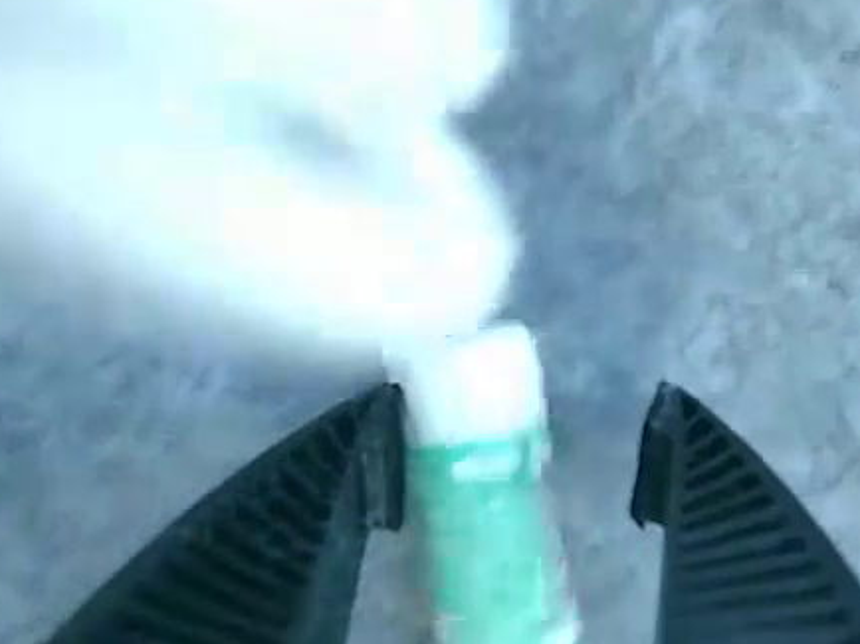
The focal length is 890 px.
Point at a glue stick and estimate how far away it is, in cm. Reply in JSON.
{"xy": [478, 448], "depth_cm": 12.0}
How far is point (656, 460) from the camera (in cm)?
11.0
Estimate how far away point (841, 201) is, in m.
0.123
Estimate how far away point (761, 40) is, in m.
0.121
